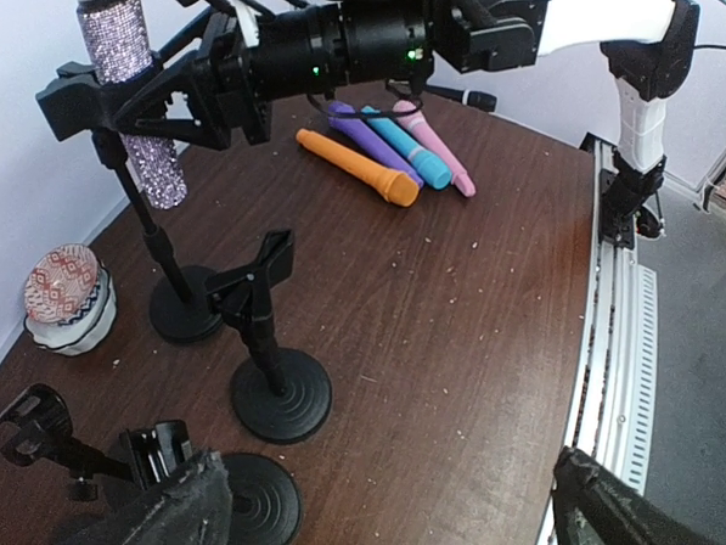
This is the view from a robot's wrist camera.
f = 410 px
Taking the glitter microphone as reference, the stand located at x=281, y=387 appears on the right side in the photo.
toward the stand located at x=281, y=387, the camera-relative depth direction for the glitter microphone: farther
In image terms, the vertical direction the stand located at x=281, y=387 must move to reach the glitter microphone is up.
